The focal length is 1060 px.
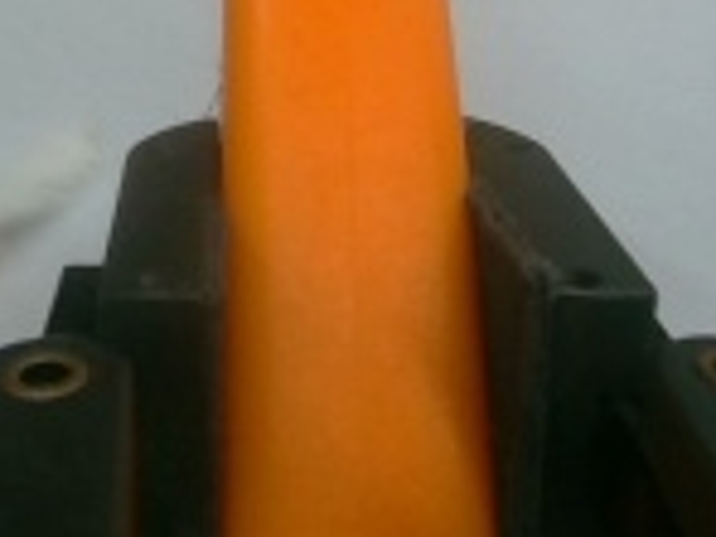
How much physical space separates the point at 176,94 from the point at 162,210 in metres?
0.188

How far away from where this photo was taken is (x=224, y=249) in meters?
0.087

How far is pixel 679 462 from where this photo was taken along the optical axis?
7.1 centimetres

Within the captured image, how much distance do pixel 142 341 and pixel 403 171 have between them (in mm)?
29

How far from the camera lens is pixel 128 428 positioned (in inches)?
2.64

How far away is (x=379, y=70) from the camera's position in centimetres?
9.5

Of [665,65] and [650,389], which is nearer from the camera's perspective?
[650,389]

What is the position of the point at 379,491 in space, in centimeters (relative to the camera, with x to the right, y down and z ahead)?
(0.1, 1.7, 8.3)

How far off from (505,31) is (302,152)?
205mm

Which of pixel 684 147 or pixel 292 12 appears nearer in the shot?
pixel 292 12

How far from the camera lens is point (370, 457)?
0.273 ft

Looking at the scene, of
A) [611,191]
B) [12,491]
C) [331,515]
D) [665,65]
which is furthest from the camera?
[665,65]

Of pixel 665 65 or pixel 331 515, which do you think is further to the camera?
pixel 665 65

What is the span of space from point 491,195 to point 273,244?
0.75 inches

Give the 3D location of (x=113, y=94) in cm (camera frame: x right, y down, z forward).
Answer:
(-6.4, -4.6, 26.9)

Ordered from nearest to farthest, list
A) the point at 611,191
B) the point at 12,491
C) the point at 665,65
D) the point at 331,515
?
the point at 12,491, the point at 331,515, the point at 611,191, the point at 665,65

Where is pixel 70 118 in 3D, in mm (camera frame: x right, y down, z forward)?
(-75, -39, 264)

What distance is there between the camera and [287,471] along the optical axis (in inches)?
3.25

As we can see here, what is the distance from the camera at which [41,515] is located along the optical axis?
0.191 feet

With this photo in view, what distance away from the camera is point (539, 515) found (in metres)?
0.083

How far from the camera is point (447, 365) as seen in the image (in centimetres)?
8.7

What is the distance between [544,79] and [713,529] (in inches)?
8.69
